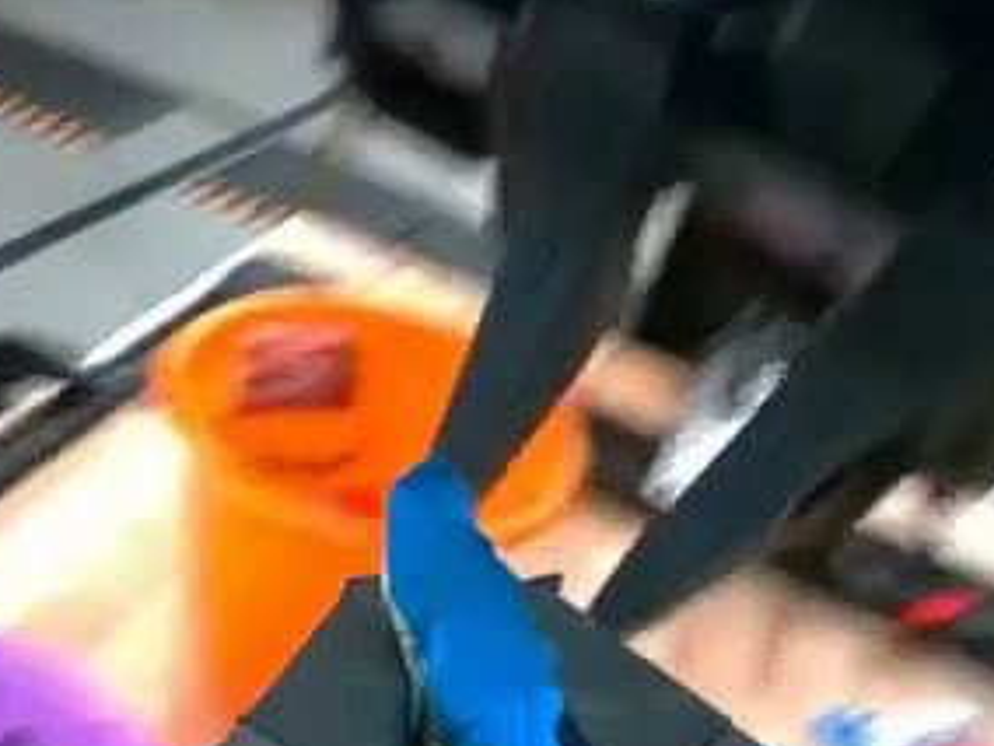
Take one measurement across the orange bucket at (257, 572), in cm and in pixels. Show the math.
True size ≈ 16.3 cm
Opposite edges: (200, 638), (335, 292)
Size in pixels = √((335 - 200)² + (638 - 292)²) = 371 px
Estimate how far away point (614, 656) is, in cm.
8.7
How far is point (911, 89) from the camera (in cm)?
16.7
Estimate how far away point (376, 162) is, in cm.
314.0
